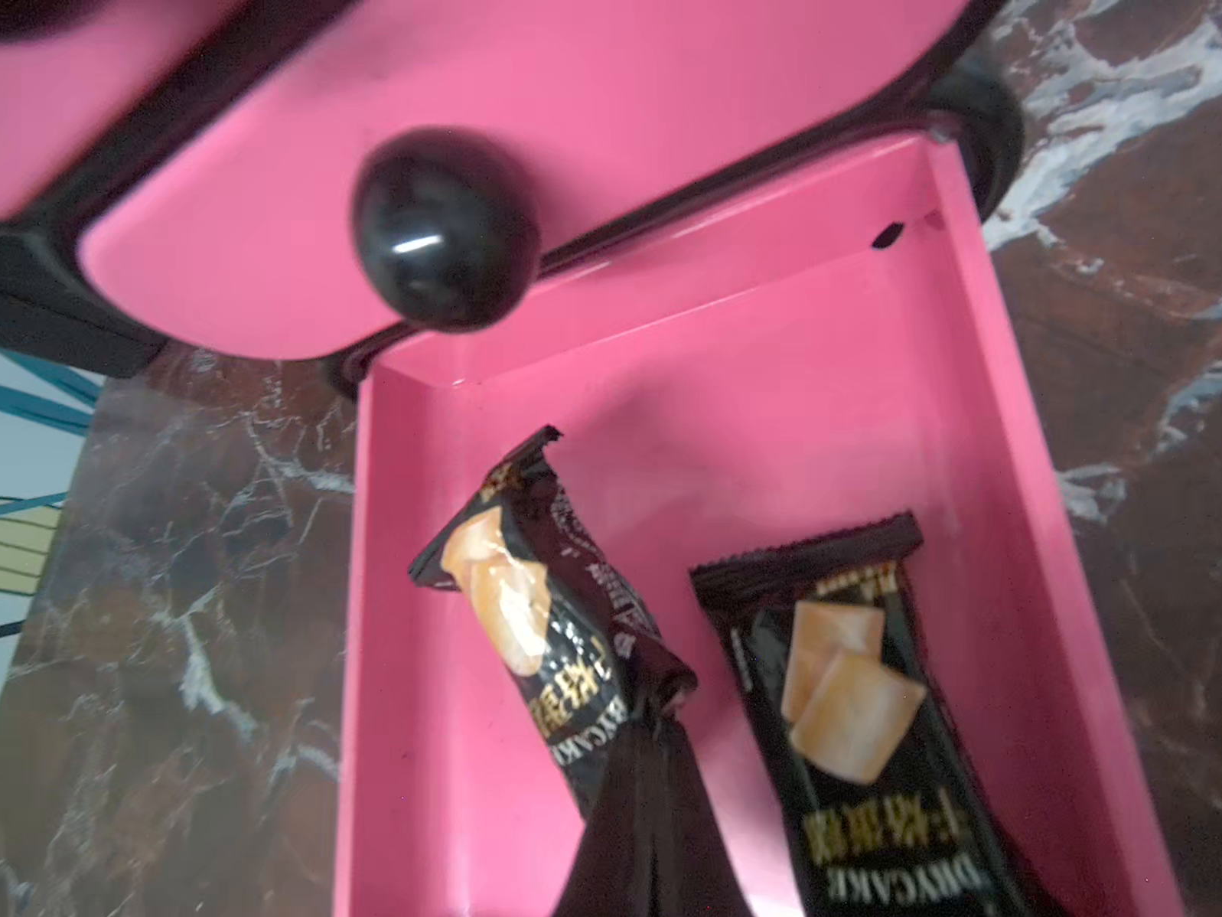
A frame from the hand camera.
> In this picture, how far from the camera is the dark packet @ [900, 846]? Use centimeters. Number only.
9.5
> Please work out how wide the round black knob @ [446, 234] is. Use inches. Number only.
1.1
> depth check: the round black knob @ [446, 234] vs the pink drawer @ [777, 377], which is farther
pink drawer
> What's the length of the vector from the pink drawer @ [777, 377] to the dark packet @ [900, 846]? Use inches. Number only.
3.9
